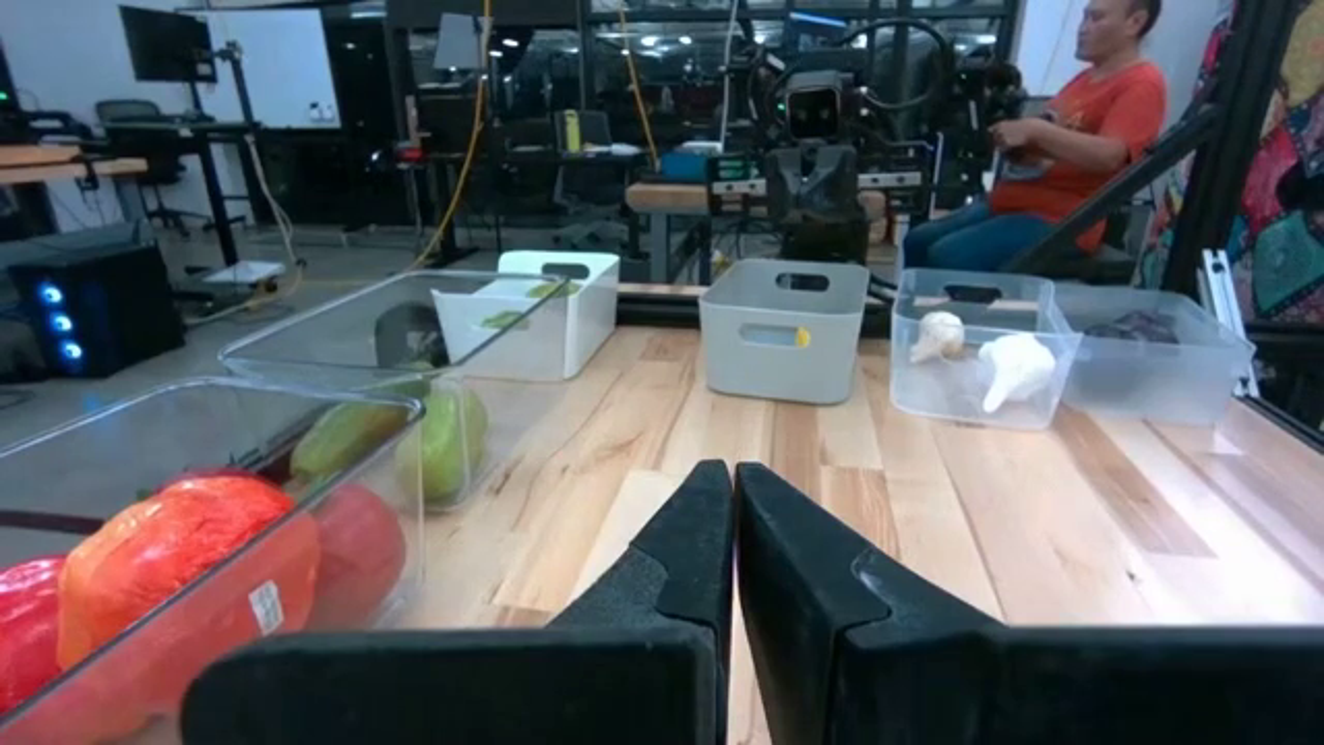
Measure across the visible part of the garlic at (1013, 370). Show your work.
Physical span ≈ 5.3 cm
Edges: (1000, 337), (1025, 401)
Span in pixels = √((1025 - 1000)² + (401 - 337)²) = 69 px
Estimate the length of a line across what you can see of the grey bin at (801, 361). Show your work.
Physical span ≈ 12.5 cm
Edges: (702, 325), (857, 336)
Span in pixels = √((857 - 702)² + (336 - 325)²) = 155 px
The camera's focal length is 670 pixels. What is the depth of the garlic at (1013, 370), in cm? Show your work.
Depth = focal length × physical span / span in pixels = 670 × 5.3 / 69 = 51.5 cm
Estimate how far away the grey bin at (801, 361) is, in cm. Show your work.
Depth = focal length × physical span / span in pixels = 670 × 12.5 / 155 = 54.0 cm
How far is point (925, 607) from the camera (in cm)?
6.1
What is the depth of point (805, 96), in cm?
54.5
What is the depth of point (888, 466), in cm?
47.3
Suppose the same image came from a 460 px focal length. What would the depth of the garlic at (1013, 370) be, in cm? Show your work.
Depth = focal length × physical span / span in pixels = 460 × 5.3 / 69 = 35.3 cm
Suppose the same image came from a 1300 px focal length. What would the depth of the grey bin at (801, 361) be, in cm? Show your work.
Depth = focal length × physical span / span in pixels = 1300 × 12.5 / 155 = 104.8 cm
